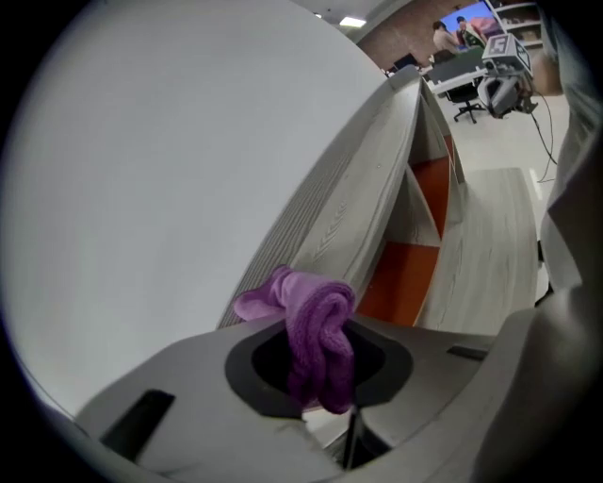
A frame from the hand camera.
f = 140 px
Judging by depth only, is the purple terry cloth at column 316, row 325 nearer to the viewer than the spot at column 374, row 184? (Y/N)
Y.

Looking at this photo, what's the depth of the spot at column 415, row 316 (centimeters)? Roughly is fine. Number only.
19

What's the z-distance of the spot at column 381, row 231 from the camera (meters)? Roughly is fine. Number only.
0.11

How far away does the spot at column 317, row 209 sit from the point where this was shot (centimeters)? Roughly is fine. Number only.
22

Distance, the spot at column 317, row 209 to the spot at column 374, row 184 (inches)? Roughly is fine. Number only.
4

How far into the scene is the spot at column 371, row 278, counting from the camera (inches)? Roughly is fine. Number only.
12

